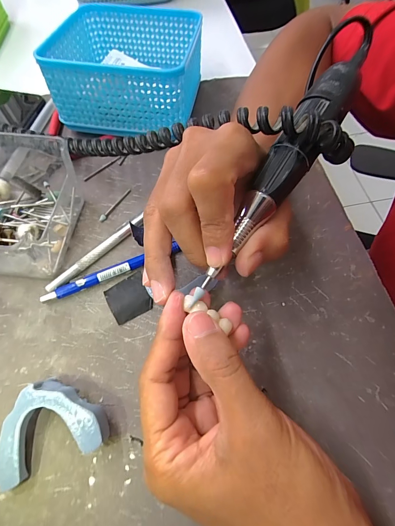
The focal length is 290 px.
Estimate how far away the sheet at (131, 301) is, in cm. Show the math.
Opposite edges: (109, 309), (146, 289)
Actual size ≈ 3.2 cm
Size in the image = √((146 − 109)² + (309 − 289)²) = 42 px
Distance = focal length × actual size / size in the image = 290 × 3.2 / 42 = 22.1 cm
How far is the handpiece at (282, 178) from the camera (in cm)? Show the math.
Opposite edges: (366, 19), (192, 304)
Actual size ≈ 18.5 cm
Size in the image = √((366 − 192)² + (304 − 19)²) = 334 px
Distance = focal length × actual size / size in the image = 290 × 18.5 / 334 = 16.1 cm
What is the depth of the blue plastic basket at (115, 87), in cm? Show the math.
Opposite edges: (34, 58), (201, 58)
Actual size ≈ 16.8 cm
Size in the image = 201 − 34 = 167 px
Distance = focal length × actual size / size in the image = 290 × 16.8 / 167 = 29.2 cm
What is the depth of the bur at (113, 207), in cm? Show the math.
Opposite edges: (131, 190), (99, 221)
Actual size ≈ 4.0 cm
Size in the image = √((131 − 99)² + (221 − 190)²) = 45 px
Distance = focal length × actual size / size in the image = 290 × 4.0 / 45 = 25.8 cm
